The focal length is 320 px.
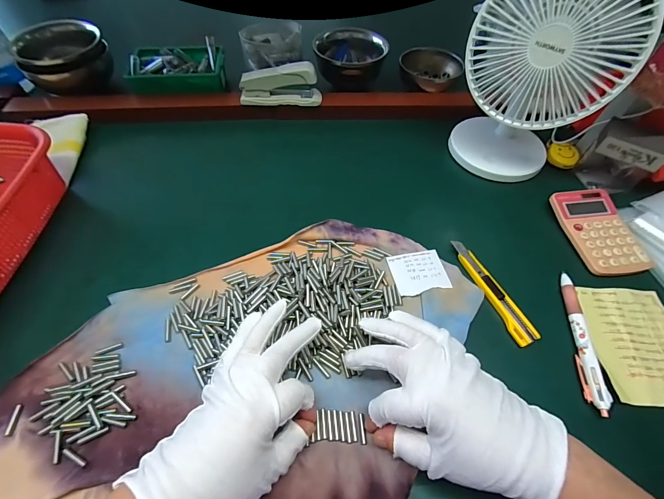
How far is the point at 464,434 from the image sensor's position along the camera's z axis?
0.208 m

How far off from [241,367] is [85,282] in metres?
0.234

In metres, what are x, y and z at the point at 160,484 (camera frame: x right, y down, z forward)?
(-0.106, 0.145, 0.198)

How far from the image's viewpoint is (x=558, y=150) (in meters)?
0.464

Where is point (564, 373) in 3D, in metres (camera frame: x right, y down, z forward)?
(0.224, 0.119, 0.308)

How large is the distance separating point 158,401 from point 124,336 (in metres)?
0.078

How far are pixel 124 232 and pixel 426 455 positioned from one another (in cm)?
41.7

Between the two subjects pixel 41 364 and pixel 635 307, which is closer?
pixel 41 364

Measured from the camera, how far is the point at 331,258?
36.6cm

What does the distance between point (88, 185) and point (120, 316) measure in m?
0.231

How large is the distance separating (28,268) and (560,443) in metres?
0.515

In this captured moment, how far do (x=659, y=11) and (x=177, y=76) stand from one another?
58.5cm

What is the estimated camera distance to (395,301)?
338mm

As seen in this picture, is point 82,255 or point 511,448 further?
point 82,255

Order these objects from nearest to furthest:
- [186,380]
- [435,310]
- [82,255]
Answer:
[186,380]
[435,310]
[82,255]

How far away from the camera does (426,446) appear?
230 millimetres

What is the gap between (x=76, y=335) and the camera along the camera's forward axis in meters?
0.312

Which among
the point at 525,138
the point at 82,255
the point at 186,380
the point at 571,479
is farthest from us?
the point at 525,138

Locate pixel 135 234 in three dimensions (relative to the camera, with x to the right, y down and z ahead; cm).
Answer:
(-25.5, -1.9, 41.5)

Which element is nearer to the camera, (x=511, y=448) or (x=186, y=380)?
(x=511, y=448)

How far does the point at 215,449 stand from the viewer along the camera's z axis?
20.8 cm

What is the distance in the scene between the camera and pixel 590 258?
366mm

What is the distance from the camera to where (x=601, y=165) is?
1.500 ft
